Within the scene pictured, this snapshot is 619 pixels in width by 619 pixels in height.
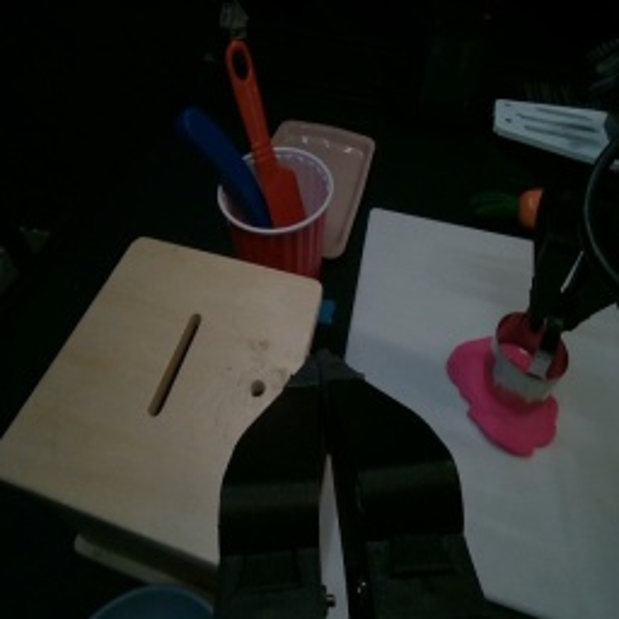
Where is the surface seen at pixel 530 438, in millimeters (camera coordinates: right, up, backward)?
(170, -74, -288)

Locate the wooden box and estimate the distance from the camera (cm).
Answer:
(172, 363), 21.3 cm

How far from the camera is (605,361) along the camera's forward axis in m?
0.33

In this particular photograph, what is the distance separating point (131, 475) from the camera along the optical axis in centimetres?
18.0

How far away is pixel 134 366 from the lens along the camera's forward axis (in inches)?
8.36

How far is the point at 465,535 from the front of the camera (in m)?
0.07

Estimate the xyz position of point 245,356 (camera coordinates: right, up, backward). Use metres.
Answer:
(-0.036, -0.020, -0.215)

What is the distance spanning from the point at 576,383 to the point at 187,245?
0.39 metres

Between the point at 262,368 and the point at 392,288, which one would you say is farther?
the point at 392,288

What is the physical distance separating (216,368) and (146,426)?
0.04 metres

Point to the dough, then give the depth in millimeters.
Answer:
[484,407], 304 millimeters

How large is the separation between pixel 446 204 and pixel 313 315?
0.29 metres

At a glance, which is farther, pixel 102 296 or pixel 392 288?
pixel 392 288

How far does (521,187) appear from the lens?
0.47 meters

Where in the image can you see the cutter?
(525,363)

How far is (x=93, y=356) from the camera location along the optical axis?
215 mm

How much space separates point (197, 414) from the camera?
19.6cm

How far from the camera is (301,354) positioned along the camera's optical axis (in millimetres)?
216

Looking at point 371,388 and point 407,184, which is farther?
point 407,184

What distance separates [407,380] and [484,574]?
119 mm
